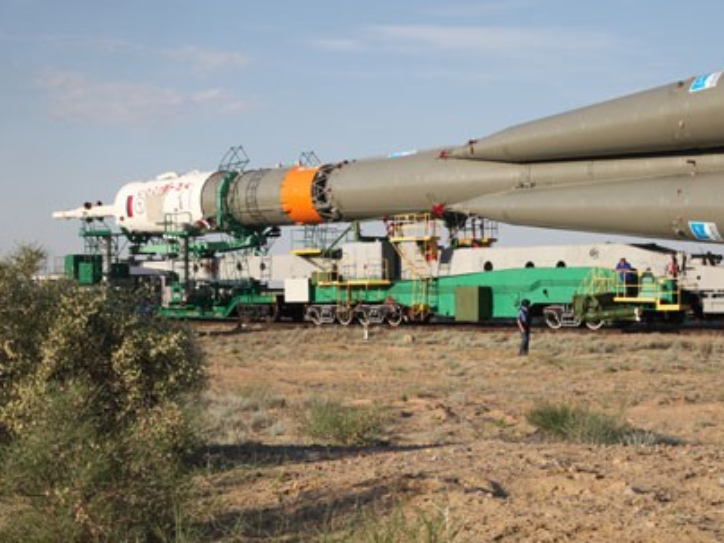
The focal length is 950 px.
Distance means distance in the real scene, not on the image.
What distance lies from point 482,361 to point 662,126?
761 cm

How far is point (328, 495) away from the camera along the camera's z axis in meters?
8.47

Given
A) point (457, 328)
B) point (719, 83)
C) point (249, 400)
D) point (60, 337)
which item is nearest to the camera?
point (60, 337)

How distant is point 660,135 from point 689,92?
1.35m

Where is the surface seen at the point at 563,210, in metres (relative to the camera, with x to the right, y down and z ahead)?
(5.70, -1.72, 26.44)

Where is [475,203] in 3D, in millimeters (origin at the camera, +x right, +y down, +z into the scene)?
(3664, -2193, 30299)

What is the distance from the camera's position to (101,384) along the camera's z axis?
9.94 metres

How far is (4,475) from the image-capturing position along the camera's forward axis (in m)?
7.72

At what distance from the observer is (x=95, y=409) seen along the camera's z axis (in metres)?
9.48

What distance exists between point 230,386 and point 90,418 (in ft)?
39.8

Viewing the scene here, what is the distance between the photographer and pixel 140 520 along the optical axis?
24.2ft

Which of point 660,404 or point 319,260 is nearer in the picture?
point 660,404

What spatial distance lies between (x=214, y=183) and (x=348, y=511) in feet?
113

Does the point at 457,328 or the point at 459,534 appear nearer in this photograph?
the point at 459,534

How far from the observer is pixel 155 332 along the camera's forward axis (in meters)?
10.3

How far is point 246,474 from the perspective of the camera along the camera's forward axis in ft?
31.8

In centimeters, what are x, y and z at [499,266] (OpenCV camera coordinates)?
(476, -19, 3262)

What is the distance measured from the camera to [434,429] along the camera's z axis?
14372 mm

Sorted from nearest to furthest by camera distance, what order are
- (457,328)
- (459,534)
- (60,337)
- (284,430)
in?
(459,534), (60,337), (284,430), (457,328)

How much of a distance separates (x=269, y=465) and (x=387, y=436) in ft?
13.0

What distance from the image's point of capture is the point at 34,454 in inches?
289

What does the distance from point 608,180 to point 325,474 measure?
60.6 ft

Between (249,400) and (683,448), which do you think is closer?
(683,448)
